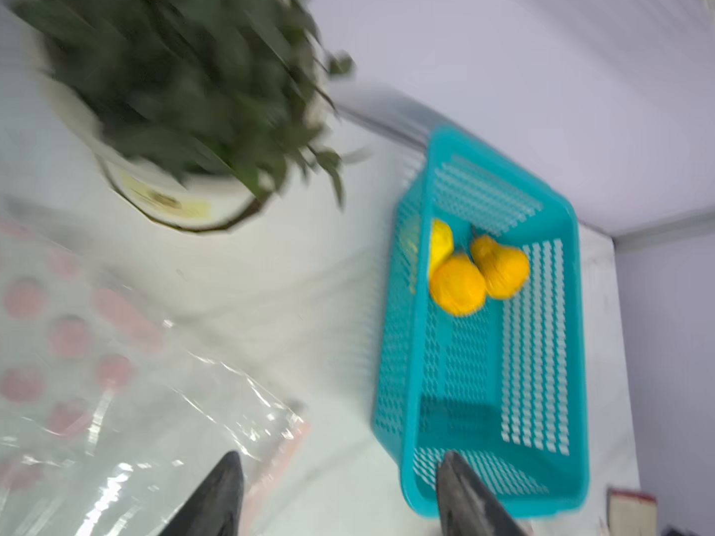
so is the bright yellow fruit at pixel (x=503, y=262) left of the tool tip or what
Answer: No
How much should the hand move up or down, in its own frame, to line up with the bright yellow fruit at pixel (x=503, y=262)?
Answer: Down: 9.4 cm
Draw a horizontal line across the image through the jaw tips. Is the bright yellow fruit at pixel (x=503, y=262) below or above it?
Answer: Above
